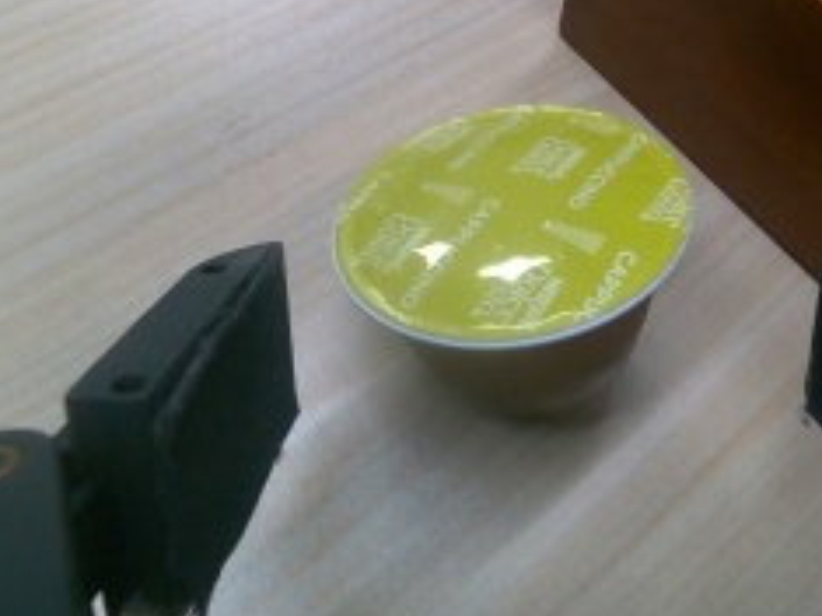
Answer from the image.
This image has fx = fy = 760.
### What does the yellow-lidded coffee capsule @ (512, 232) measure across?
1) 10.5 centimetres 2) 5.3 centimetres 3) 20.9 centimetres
2)

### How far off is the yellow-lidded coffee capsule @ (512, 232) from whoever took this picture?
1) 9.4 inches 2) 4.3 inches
2)

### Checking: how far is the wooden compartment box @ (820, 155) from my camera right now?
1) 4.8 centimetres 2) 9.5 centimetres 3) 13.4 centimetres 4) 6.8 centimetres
3)

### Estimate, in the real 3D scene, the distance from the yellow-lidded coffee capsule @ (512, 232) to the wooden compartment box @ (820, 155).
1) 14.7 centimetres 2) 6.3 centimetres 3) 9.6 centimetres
2)

